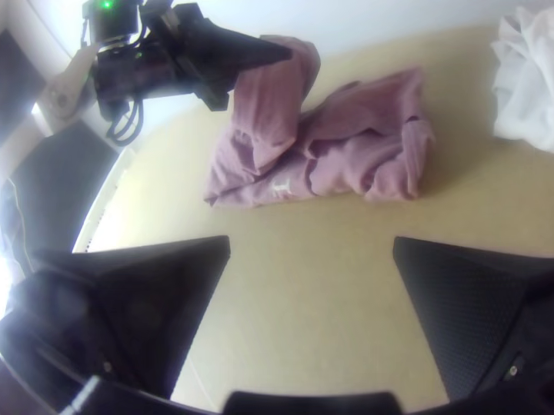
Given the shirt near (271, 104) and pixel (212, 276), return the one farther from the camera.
shirt near (271, 104)
